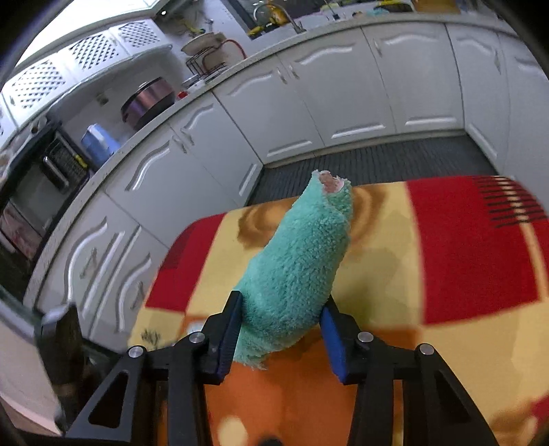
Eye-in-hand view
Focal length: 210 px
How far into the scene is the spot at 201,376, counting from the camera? Approximately 6.2 centimeters.
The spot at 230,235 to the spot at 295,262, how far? Approximately 20.9 centimeters.
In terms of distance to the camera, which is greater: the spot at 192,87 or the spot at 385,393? The spot at 192,87.
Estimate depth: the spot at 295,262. Approximately 9.9 centimeters.
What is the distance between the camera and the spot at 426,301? Approximately 12.5 centimeters.
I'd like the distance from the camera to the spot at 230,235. Approximately 29.3 centimeters.
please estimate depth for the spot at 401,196 Approximately 18.8 centimeters.
